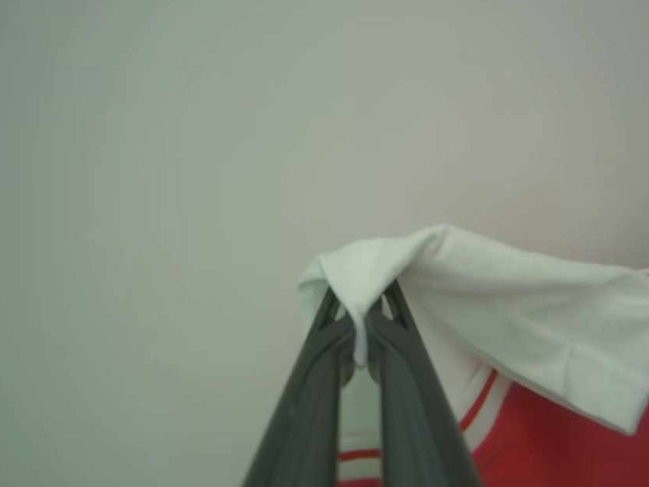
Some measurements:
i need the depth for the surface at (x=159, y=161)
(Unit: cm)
26.0 centimetres
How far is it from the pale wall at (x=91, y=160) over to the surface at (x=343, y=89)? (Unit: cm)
17.4 centimetres
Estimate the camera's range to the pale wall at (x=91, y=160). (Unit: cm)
25.1 centimetres
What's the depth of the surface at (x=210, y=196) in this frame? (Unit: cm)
26.8 centimetres
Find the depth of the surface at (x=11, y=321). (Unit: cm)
24.7 centimetres
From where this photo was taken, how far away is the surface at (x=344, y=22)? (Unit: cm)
26.2 centimetres
